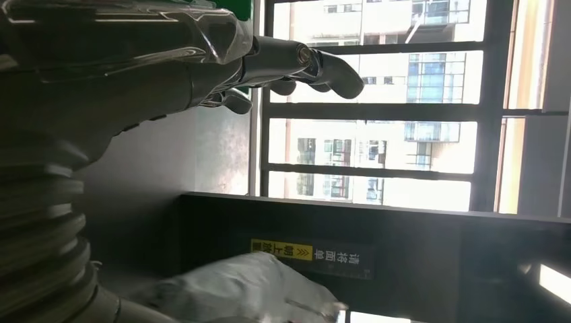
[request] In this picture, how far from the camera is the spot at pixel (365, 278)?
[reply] 15.2 inches.
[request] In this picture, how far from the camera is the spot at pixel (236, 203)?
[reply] 16.5 inches.
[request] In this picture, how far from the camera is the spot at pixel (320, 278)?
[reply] 15.5 inches.
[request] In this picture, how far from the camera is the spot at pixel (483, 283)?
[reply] 14.2 inches.
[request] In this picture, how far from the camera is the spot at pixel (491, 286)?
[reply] 14.1 inches.
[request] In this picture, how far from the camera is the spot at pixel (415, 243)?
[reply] 14.7 inches.
